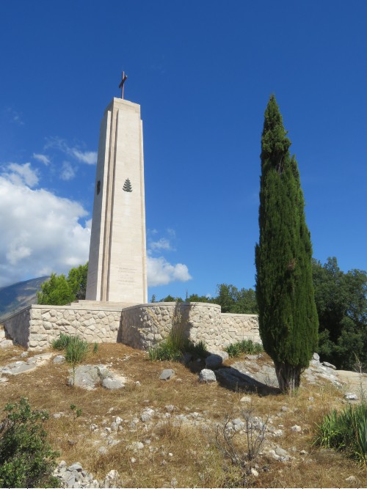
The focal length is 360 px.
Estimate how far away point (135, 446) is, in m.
6.08
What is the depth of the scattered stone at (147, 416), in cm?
746.5
